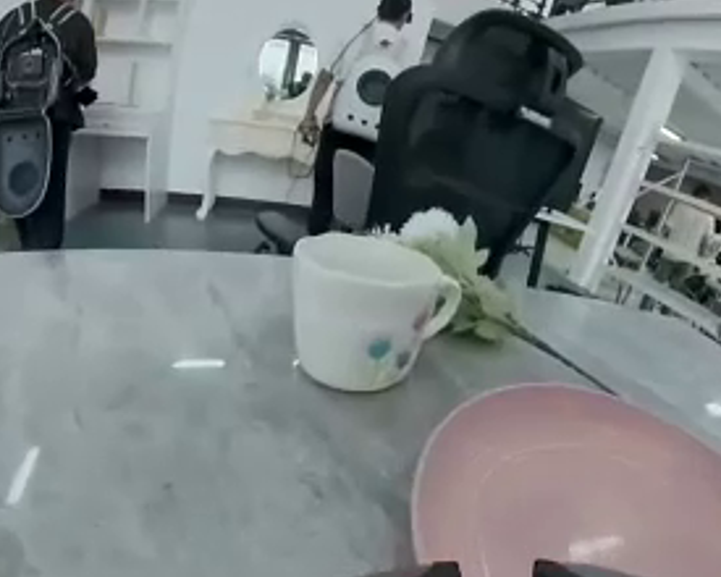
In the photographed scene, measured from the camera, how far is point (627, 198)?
2.876 meters

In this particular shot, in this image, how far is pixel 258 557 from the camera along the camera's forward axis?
16.0 centimetres

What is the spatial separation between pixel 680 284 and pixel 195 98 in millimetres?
4246

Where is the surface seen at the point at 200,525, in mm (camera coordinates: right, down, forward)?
(-83, 107, 172)

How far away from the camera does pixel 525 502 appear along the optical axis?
188 millimetres

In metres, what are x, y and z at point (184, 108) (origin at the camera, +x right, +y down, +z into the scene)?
(-1.387, -1.384, 3.110)

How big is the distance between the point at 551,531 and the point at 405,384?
0.155 m

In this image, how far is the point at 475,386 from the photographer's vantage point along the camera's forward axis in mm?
306

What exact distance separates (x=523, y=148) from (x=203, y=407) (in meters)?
0.757

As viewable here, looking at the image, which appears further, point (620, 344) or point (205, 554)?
point (620, 344)

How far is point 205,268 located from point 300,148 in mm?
2962

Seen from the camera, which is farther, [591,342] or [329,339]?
[591,342]

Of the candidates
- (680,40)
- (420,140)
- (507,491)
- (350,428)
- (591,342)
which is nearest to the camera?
(507,491)

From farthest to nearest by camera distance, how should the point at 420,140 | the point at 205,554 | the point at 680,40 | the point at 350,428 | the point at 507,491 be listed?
1. the point at 680,40
2. the point at 420,140
3. the point at 350,428
4. the point at 507,491
5. the point at 205,554

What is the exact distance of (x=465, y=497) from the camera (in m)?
0.183

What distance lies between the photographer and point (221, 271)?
1.489ft

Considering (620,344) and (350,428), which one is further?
(620,344)

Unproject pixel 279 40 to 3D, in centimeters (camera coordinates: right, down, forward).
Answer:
(-70.3, -190.4, 304.5)

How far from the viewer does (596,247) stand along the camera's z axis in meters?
3.067

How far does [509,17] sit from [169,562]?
839 millimetres

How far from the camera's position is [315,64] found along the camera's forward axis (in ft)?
10.296

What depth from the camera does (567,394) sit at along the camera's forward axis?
0.248 metres

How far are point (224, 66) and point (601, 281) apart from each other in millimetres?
3606
